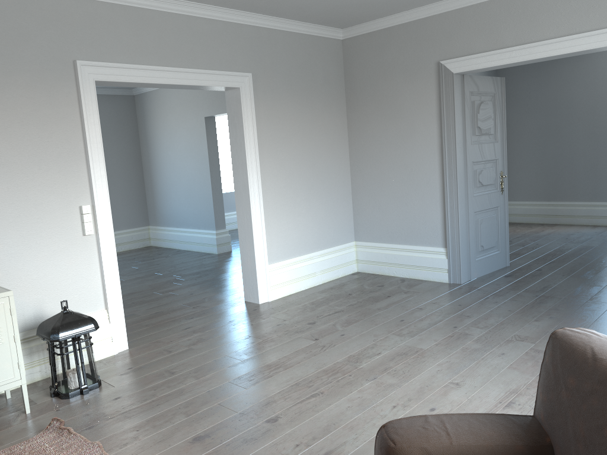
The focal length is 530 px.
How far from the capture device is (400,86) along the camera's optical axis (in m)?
5.46

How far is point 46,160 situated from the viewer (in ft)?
12.0

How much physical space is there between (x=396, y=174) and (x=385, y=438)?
14.0 ft

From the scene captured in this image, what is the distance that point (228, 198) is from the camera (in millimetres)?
10685

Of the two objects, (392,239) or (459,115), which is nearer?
(459,115)

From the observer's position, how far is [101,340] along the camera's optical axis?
3.96 meters

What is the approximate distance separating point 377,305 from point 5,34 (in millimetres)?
3557

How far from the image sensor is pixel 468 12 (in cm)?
485

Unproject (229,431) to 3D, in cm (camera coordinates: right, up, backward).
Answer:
(-39, -109, -277)

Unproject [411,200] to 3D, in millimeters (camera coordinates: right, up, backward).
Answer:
(1146, 250, -5569)

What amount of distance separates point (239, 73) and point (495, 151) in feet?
9.24

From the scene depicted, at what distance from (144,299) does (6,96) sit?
2746mm

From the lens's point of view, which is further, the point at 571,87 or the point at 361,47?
the point at 571,87

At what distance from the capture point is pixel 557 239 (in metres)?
7.16

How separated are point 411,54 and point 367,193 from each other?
1.56 metres

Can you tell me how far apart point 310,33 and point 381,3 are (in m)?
0.91

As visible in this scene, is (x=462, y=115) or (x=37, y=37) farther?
(x=462, y=115)

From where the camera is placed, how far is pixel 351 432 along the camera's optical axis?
8.74 ft

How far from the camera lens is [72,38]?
12.3 feet

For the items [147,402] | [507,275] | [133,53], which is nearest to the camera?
[147,402]

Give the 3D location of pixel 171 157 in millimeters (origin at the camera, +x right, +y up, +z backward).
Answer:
(-2161, 1085, -8612)

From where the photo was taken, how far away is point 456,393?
300cm

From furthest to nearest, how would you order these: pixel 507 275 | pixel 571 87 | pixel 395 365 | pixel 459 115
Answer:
pixel 571 87
pixel 507 275
pixel 459 115
pixel 395 365
